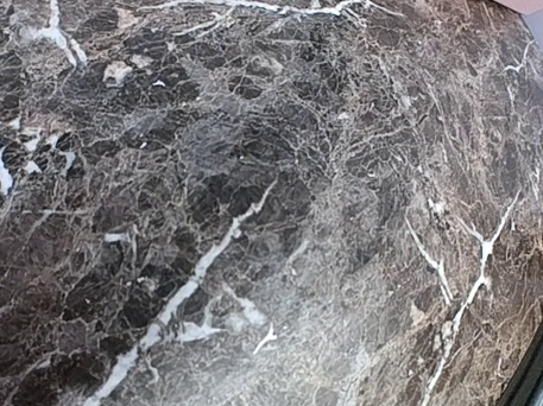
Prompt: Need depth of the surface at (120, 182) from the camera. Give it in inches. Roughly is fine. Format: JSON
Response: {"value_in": 7}

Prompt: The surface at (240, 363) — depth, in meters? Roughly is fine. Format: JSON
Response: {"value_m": 0.18}

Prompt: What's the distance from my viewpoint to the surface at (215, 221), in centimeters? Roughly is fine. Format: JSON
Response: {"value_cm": 19}

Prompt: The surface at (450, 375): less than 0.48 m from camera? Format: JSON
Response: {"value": true}

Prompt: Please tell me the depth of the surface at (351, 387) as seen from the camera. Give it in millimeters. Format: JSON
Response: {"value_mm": 206}

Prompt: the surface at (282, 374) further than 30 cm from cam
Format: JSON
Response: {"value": false}

